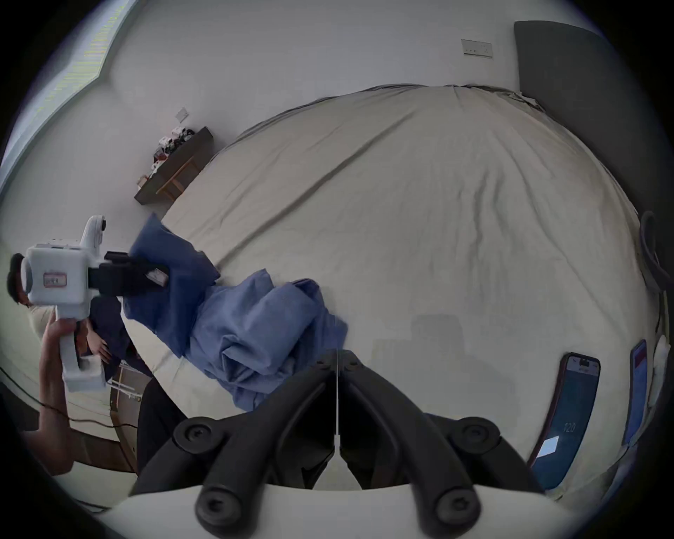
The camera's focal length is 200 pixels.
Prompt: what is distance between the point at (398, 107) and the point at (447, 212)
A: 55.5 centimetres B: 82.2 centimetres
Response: A: 55.5 centimetres

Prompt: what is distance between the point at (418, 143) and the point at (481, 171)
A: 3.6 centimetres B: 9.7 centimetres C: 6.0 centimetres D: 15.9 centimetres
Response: D: 15.9 centimetres

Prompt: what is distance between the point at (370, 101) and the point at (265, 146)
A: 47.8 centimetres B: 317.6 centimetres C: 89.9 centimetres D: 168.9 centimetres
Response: A: 47.8 centimetres

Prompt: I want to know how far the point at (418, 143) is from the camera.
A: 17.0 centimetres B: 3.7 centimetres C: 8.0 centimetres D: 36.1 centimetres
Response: D: 36.1 centimetres

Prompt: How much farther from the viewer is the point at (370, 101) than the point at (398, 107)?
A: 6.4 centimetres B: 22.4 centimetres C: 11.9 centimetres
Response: C: 11.9 centimetres

